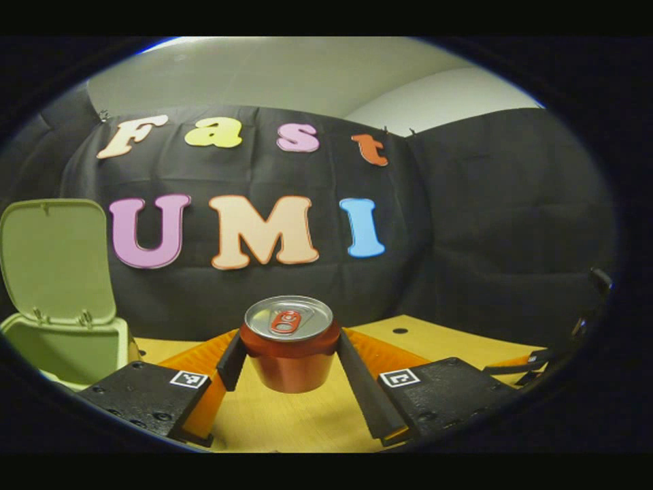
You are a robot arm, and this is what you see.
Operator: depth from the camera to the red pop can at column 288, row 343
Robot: In camera coordinates, the red pop can at column 288, row 343 has a depth of 109 millimetres.
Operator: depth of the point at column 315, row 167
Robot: In camera coordinates, the point at column 315, row 167 has a depth of 807 millimetres.
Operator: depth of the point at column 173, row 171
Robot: In camera coordinates, the point at column 173, row 171 has a depth of 582 millimetres.
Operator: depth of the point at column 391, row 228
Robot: In camera coordinates, the point at column 391, row 228 has a depth of 861 millimetres.
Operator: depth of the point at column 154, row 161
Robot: In camera coordinates, the point at column 154, row 161 has a depth of 549 millimetres.
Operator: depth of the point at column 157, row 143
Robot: In camera coordinates, the point at column 157, row 143 has a depth of 559 millimetres.
